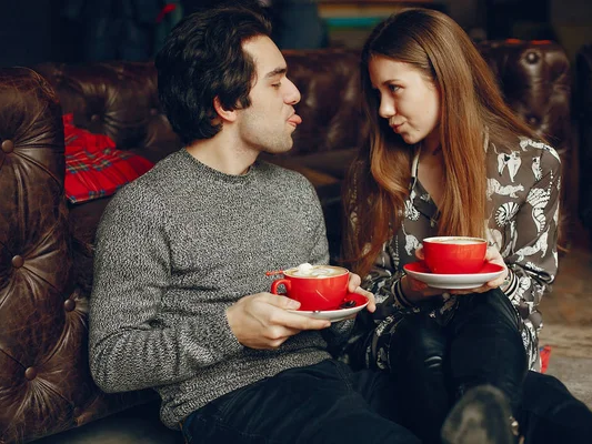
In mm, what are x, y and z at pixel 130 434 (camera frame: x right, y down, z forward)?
(-477, 612, 2282)

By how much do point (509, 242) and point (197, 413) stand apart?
878 mm

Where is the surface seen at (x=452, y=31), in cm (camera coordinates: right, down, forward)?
(39, -48, 200)

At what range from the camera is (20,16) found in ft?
15.2

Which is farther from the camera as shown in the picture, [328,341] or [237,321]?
[328,341]

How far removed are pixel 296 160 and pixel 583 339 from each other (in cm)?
131

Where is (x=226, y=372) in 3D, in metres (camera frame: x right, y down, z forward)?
(-0.16, 0.33, 1.76)

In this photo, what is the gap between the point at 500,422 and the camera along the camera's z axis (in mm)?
1357

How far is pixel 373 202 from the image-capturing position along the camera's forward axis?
2.12 meters

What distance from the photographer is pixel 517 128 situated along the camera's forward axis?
2.08m

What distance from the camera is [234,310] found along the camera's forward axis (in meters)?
1.62

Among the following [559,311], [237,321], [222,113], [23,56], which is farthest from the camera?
[23,56]

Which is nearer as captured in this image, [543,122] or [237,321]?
[237,321]

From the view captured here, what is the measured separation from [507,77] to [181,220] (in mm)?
2254

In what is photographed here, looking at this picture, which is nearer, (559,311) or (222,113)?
(222,113)

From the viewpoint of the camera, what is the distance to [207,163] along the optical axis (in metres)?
1.91

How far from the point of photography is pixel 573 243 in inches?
168

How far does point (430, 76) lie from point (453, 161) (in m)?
0.22

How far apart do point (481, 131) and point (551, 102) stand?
1.72 metres

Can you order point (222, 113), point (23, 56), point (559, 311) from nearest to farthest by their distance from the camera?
1. point (222, 113)
2. point (559, 311)
3. point (23, 56)

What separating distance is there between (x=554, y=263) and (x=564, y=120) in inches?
71.3

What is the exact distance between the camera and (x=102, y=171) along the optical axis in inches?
89.2

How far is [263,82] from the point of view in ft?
6.33
